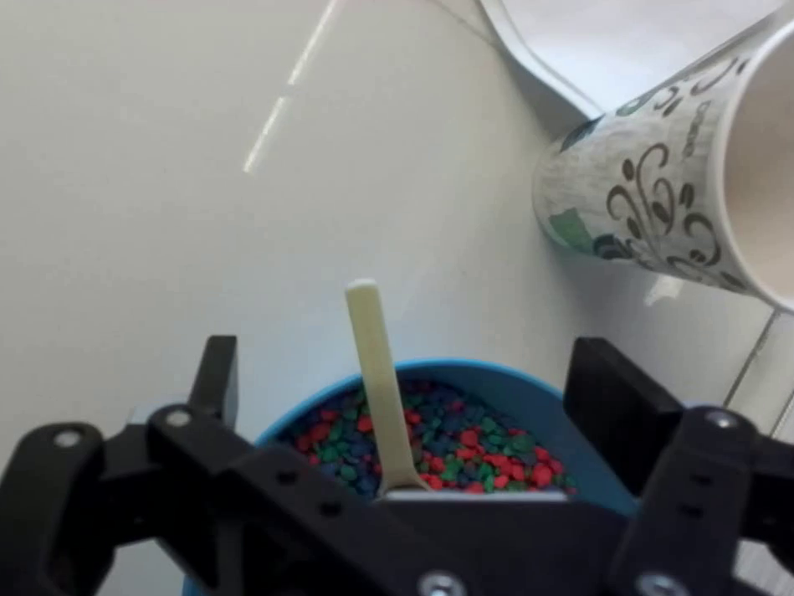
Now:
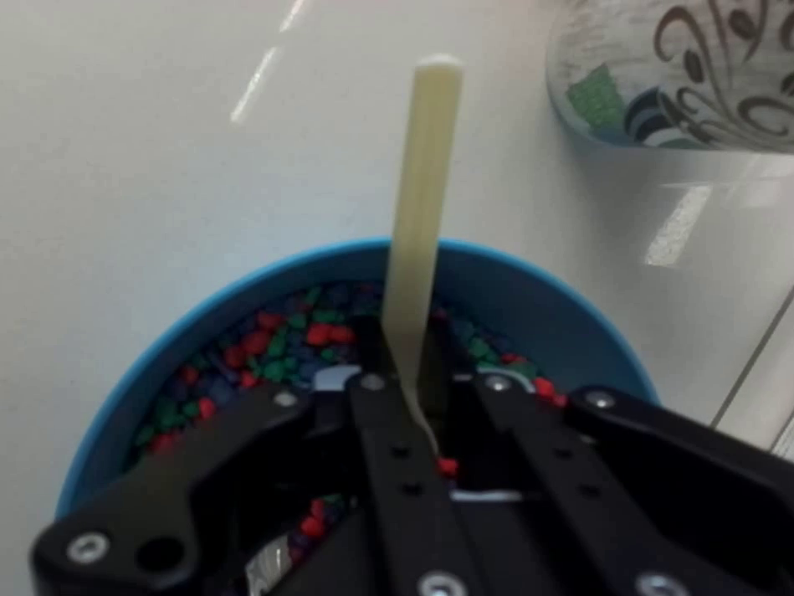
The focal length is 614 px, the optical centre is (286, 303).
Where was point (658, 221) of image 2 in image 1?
[631, 309]
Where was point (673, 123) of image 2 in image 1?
[627, 257]
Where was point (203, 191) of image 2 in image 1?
[270, 308]
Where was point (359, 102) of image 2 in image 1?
[387, 234]
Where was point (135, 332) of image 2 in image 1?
hidden
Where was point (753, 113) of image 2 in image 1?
[677, 264]
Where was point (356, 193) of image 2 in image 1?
[387, 303]
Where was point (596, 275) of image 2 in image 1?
hidden
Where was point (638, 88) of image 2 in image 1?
[599, 231]
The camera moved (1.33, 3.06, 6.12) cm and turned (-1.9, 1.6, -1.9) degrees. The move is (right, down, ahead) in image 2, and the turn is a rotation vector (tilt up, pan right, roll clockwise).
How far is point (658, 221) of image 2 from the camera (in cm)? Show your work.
In image 1: (631, 309)
Lens distortion: small
Corrected for the turn = (631, 309) rotated by (1.9, -1.6, 1.9) degrees = (609, 300)
Parallax in y = 300 - 221 = 79 px
Pixels from centre = 300 - 303 = -3 px
Depth = (focal length × move down - pixels from centre × move ahead) / parallax = (614 × 3.06 - (-3) × 6.12) / 79 = (1878.84 - (-18.36)) / 79 = 1897.2 / 79 = 24.0 cm
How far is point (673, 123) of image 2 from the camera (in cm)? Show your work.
In image 1: (627, 257)
Lens distortion: small
Corrected for the turn = (627, 257) rotated by (1.9, -1.6, 1.9) degrees = (607, 248)
Parallax in y = 248 - 123 = 125 px
Pixels from centre = 248 - 303 = -55 px
Depth = (focal length × move down - pixels from centre × move ahead) / parallax = (614 × 3.06 - (-55) × 6.12) / 125 = (1878.84 - (-336.6)) / 125 = 2215.44 / 125 = 17.7 cm
